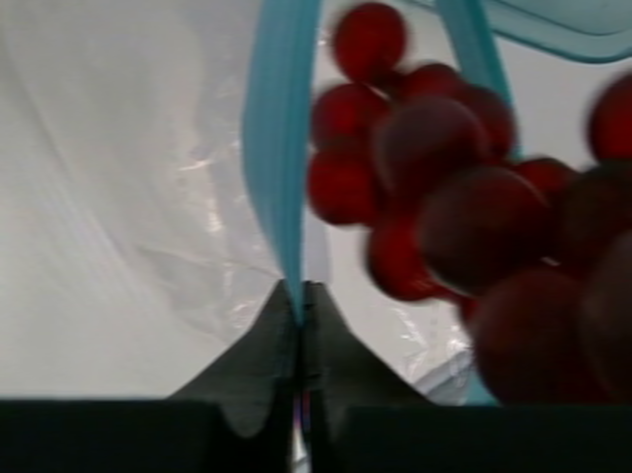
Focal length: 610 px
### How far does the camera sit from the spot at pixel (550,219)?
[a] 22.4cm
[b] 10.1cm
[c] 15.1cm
[b]

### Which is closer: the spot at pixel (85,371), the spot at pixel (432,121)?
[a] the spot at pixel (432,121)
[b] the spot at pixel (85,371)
[a]

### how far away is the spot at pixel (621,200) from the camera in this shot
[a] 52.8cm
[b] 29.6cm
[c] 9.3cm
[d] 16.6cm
[c]

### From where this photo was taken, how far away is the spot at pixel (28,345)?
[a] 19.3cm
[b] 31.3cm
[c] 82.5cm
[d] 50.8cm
[b]

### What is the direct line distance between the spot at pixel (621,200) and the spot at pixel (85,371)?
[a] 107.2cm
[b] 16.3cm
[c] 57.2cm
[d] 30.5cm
[d]

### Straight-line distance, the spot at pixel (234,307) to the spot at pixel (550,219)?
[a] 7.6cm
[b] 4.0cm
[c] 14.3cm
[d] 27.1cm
[d]

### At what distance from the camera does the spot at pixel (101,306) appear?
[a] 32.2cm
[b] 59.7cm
[a]

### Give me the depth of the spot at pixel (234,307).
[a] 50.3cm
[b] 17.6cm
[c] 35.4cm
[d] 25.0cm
[c]

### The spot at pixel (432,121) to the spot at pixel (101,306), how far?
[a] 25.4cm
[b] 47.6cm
[a]

